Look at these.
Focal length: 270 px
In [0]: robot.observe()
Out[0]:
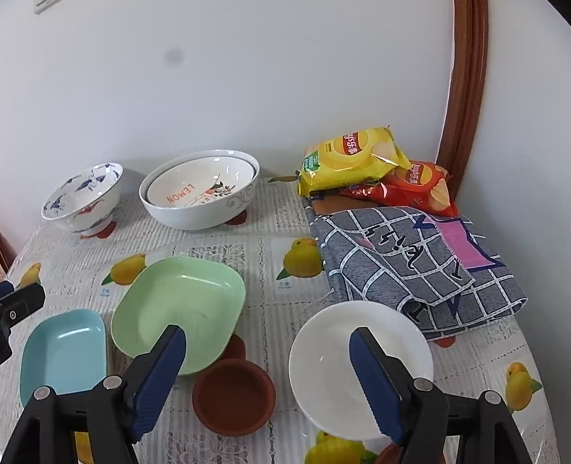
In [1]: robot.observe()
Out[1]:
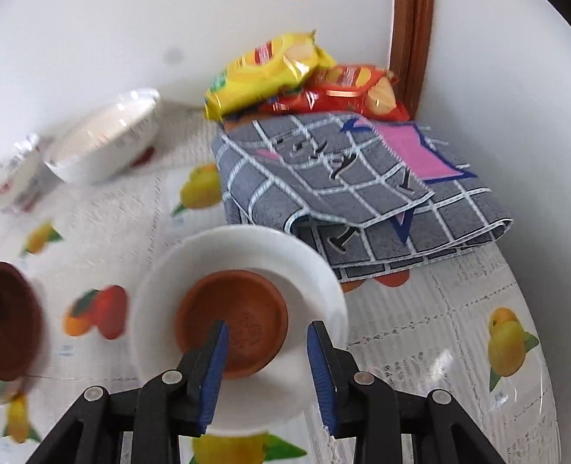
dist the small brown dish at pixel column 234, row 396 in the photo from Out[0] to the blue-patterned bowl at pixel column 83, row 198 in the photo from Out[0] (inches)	19.5
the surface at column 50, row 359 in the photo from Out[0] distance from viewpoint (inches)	8.0
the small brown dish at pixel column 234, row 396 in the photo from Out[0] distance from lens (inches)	7.7
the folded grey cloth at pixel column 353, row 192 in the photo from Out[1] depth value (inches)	8.8
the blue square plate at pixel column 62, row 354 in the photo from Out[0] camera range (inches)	8.3
